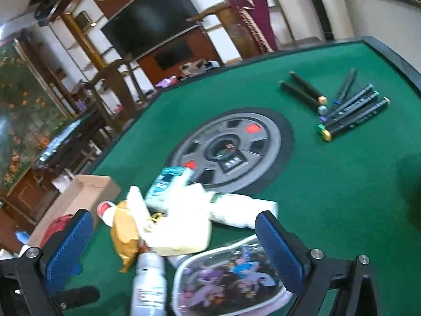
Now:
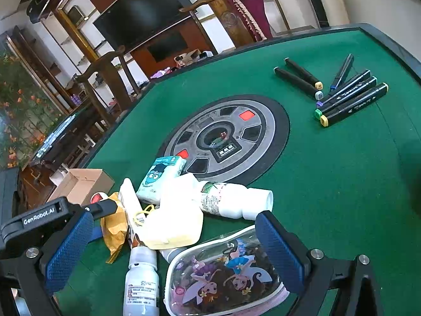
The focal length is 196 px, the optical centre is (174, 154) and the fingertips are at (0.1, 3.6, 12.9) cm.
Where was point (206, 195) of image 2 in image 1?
[214, 205]
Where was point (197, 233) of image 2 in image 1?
[205, 241]
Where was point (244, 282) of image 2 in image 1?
[248, 286]
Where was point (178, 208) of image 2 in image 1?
[186, 216]
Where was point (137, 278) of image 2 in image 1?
[145, 282]
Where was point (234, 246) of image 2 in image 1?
[239, 253]
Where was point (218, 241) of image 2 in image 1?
[224, 249]
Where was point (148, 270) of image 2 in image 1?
[157, 275]
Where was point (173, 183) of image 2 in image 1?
[180, 193]
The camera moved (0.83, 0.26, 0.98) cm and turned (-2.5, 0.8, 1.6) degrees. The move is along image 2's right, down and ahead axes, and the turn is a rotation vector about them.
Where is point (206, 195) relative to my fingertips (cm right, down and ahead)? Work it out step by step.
Match in image 1: (214, 205)
Lens distortion: small
Without the rotation = (214, 205) rotated by (2.5, -0.8, -1.6) degrees = (212, 195)
Disparity in x = 212 - 206 = 6 px, too small to triangulate
Depth ≈ 18.9 cm
Right of the camera ≈ 3.3 cm
Down from the camera ≈ 4.1 cm
Offset = (right, down, depth) - fingertips = (3.3, 4.1, 18.9) - (0.1, 3.6, 12.9) = (3.2, 0.5, 6.0) cm
If I closed now, would that point be between the fingertips? no
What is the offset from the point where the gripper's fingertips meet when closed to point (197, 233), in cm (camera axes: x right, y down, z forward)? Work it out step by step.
Match in image 1: (205, 241)
Lens distortion: small
Without the rotation = (205, 241) rotated by (2.5, -0.8, -1.6) degrees = (204, 230)
Disparity in x = 204 - 197 = 7 px, too small to triangulate
Depth ≈ 16.9 cm
Right of the camera ≈ 2.2 cm
Down from the camera ≈ 7.3 cm
Offset = (right, down, depth) - fingertips = (2.2, 7.3, 16.9) - (0.1, 3.6, 12.9) = (2.1, 3.7, 4.0) cm
If I closed now, would that point be between the fingertips? no
